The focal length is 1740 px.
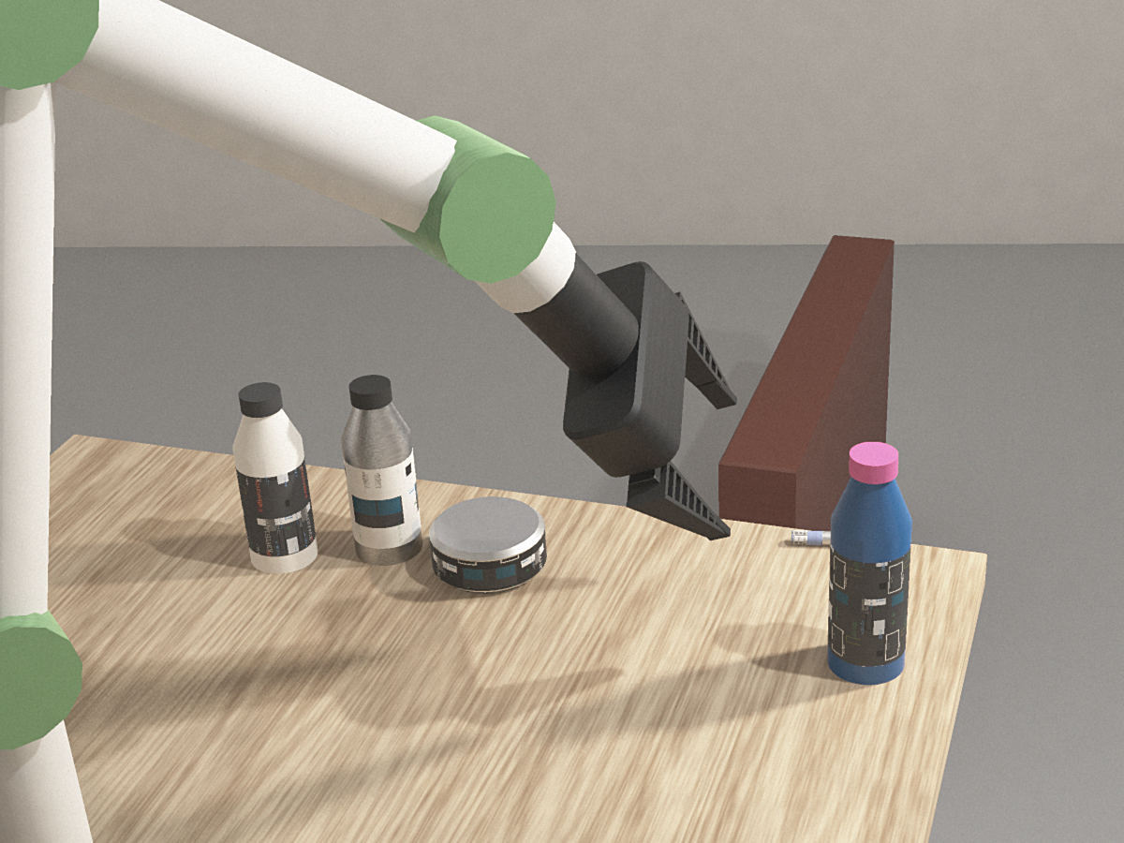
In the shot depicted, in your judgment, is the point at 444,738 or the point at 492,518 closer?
the point at 444,738

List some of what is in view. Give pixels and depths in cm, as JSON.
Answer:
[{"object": "bottle", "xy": [273, 483], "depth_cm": 125.4}]

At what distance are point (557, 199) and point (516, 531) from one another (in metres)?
2.931

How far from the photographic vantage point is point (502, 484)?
3213 mm

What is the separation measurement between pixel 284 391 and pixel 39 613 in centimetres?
275.1

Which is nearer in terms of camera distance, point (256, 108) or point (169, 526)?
point (256, 108)

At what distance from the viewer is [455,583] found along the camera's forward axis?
1.252 metres

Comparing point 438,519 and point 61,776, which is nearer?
point 61,776

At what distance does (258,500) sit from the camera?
1.261 meters

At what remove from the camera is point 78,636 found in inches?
48.57

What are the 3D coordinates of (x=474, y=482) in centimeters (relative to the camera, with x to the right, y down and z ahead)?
(-16.2, 11.4, 322.4)

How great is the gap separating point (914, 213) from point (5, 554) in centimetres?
343.4

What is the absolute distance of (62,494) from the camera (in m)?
1.411

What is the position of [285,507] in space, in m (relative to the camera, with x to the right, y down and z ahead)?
(-0.201, 0.062, 1.266)

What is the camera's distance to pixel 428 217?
880 mm

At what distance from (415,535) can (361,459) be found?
81 millimetres

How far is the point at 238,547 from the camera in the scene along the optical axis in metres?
1.326

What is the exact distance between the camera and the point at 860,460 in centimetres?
107.7
